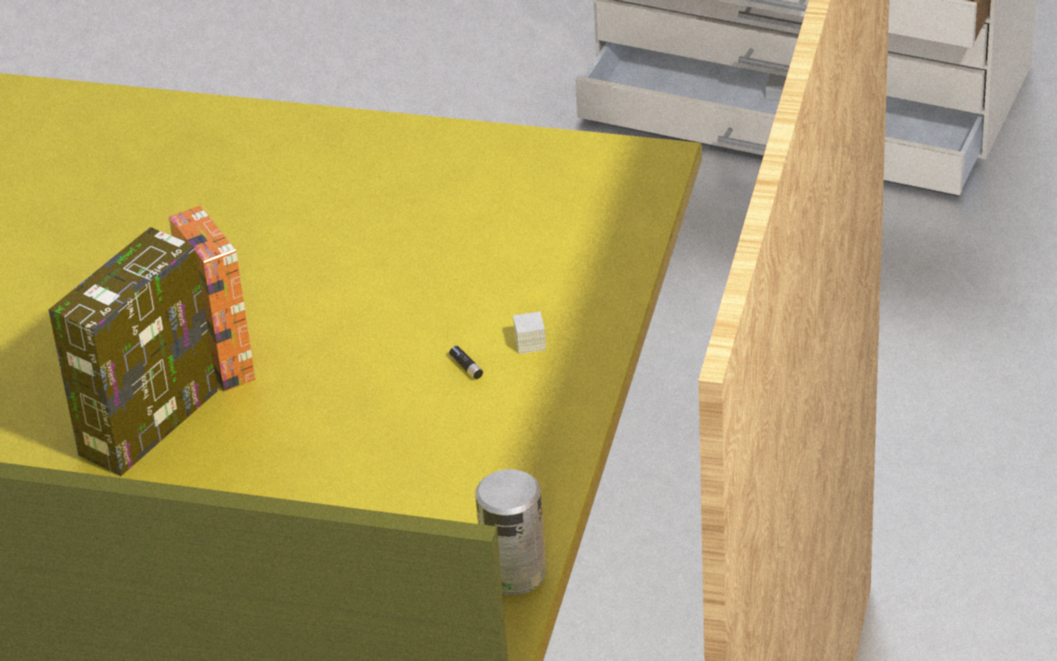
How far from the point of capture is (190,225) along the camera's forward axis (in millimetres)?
3225

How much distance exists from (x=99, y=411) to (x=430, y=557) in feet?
1.989

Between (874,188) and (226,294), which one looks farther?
(874,188)

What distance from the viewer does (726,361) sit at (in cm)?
248.2

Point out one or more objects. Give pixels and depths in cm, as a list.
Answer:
- cube [529, 332]: 330.1 cm
- can [516, 527]: 296.5 cm

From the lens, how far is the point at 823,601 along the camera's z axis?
3454 mm

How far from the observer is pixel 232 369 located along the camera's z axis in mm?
3283

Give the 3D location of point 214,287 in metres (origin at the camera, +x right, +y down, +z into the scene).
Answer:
(-0.340, -0.047, 3.203)

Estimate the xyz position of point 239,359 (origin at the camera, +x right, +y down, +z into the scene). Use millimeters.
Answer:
(-320, 33, 3280)

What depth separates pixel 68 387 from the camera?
10.358 ft

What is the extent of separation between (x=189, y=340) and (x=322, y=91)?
1831mm

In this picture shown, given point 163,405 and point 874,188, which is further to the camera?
point 874,188

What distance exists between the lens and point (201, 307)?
3213 millimetres

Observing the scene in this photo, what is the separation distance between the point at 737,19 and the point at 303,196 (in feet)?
4.557

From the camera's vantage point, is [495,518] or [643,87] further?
[643,87]

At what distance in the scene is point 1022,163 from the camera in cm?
474.6

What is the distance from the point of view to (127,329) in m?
3.114

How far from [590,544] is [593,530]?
3.0 cm
